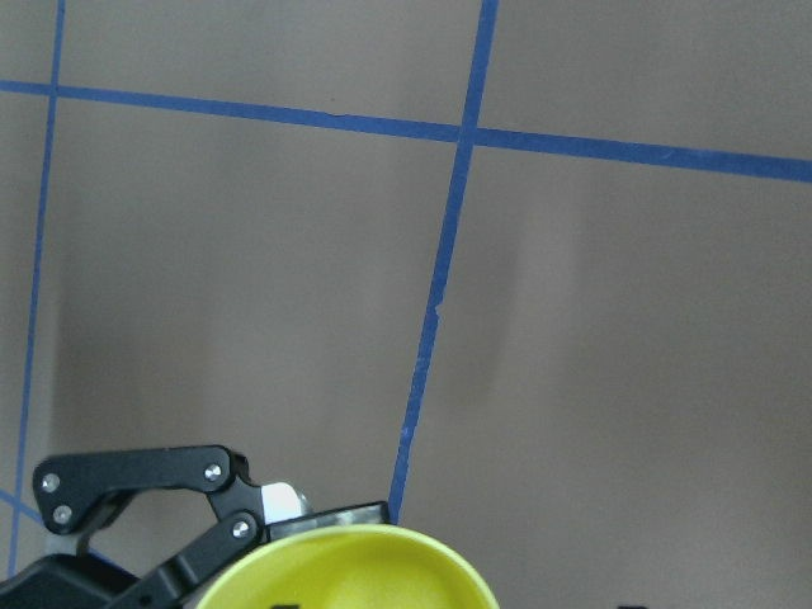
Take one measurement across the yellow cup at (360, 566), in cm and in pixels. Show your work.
Physical size ≈ 7.3 cm
Opposite edges: (232, 566), (471, 566)
Apparent size = 471 - 232 = 239 px
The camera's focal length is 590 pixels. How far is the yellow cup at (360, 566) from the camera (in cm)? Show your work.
Distance from the camera = focal length * physical size / apparent size = 590 * 7.3 / 239 = 18.0 cm
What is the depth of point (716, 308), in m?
0.291
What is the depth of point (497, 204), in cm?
33.9
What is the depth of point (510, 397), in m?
0.343
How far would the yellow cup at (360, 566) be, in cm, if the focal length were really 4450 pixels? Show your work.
Distance from the camera = focal length * physical size / apparent size = 4450 * 7.3 / 239 = 135.9 cm
